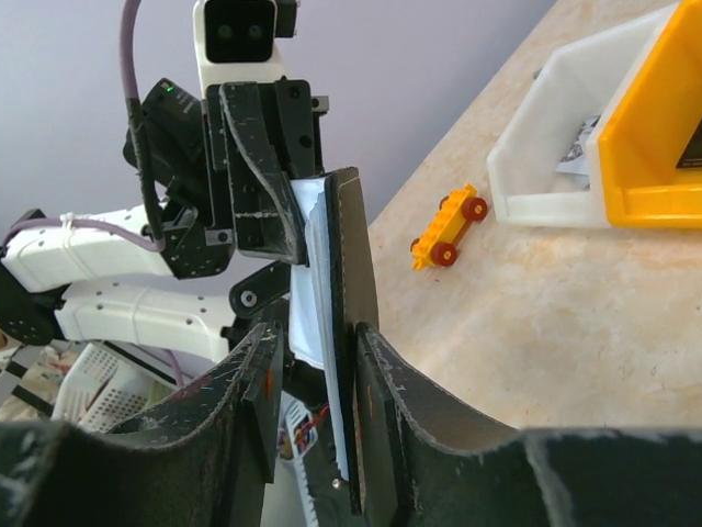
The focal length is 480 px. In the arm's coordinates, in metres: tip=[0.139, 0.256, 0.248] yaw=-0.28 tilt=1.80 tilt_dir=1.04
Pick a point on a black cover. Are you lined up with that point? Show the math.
Black cover: at (346, 253)
Going straight down, the gripper lands: below the image
Gap right in the image ~ 0.024 m
Gap up in the image ~ 0.008 m
Image right, in the arm's axes = (cos(yaw), sin(yaw)) = (cos(-0.28), sin(-0.28)) = (0.961, -0.276)
Image up, in the arm's axes = (-sin(yaw), cos(yaw)) = (0.276, 0.961)
Move = gap right * image right + gap up * image up = 0.024 * (0.961, -0.276) + 0.008 * (0.276, 0.961) = (0.025, 0.001) m
New position = tip + move = (0.139, 0.256) + (0.025, 0.001) = (0.164, 0.257) m
Distance to move = sqrt(0.025**2 + 0.001**2) = 0.025 m
Lined up (within 0.02 m)? 0.025 >= 0.02, so no
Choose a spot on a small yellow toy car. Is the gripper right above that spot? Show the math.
Small yellow toy car: at (450, 225)
Going straight down, the gripper lands: below the image
Gap right in the image ~ -0.004 m
Gap up in the image ~ 0.376 m
Image right, in the arm's axes = (cos(yaw), sin(yaw)) = (cos(-0.28), sin(-0.28)) = (0.961, -0.276)
Image up, in the arm's axes = (-sin(yaw), cos(yaw)) = (0.276, 0.961)
Move = gap right * image right + gap up * image up = -0.004 * (0.961, -0.276) + 0.376 * (0.276, 0.961) = (0.100, 0.362) m
New position = tip + move = (0.139, 0.256) + (0.100, 0.362) = (0.239, 0.618) m
Distance to move = sqrt(0.100**2 + 0.362**2) = 0.376 m
Lined up (within 0.02 m)? 0.376 >= 0.02, so no
